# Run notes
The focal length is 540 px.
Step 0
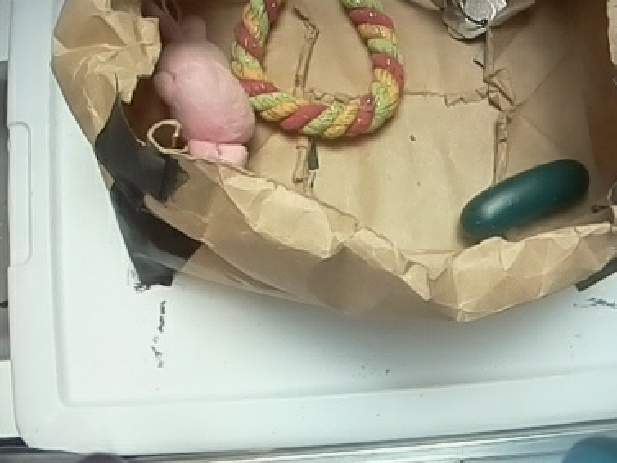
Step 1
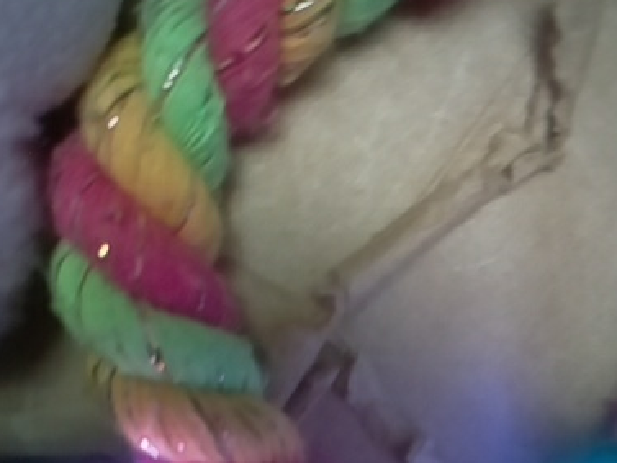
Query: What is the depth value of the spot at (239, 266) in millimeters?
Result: About 61 millimeters
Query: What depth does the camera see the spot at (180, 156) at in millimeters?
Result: About 61 millimeters
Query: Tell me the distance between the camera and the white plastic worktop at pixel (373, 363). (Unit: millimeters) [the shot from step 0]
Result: About 294 millimeters
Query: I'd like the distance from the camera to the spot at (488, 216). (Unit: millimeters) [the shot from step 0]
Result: About 274 millimeters
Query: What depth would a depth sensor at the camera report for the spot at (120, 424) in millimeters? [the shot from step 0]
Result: About 297 millimeters
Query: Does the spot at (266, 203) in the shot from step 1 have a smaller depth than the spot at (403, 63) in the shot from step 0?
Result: Yes
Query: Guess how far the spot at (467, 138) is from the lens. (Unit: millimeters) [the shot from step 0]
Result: About 303 millimeters
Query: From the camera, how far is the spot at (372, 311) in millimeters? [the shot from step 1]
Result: About 59 millimeters
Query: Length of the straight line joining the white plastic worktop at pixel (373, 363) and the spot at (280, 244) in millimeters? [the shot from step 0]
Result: About 136 millimeters
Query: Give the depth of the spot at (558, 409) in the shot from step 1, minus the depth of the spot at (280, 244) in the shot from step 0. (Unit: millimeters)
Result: -129 millimeters
